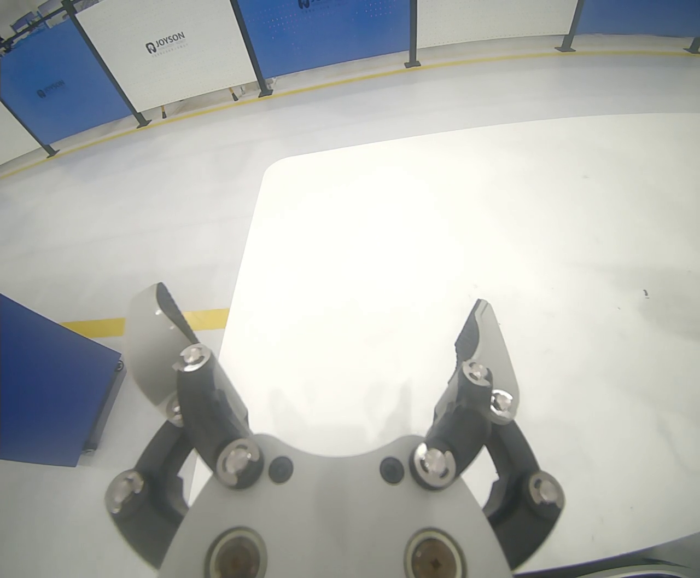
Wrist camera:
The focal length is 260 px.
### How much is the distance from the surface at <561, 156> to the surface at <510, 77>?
95.6 inches

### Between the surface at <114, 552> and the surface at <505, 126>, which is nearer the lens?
the surface at <505, 126>

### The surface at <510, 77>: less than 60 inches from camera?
no

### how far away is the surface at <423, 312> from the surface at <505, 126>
17.5 inches

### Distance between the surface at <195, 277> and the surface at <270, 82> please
102.1 inches

